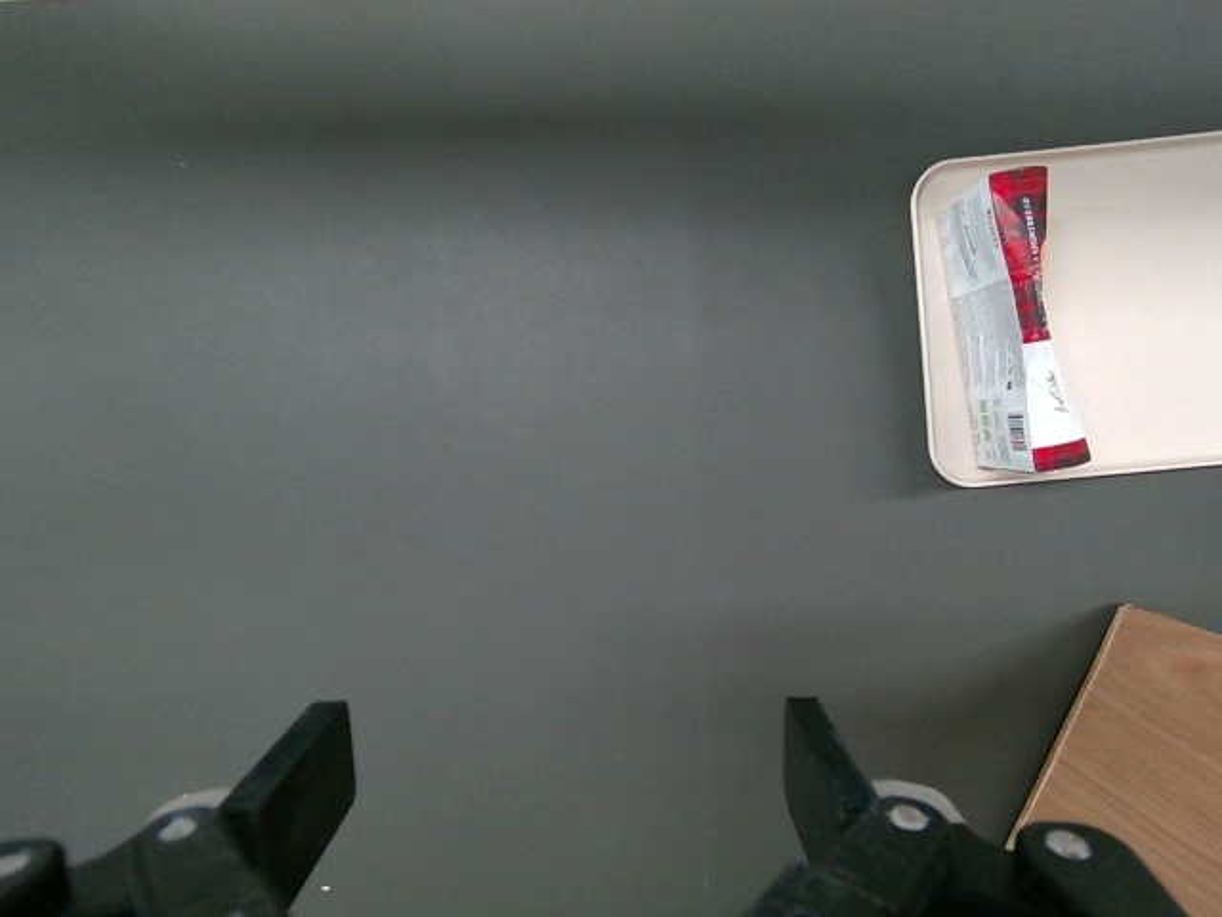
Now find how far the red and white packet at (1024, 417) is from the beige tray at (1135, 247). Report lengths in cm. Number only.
21.1
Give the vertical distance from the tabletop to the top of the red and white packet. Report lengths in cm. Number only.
10.5
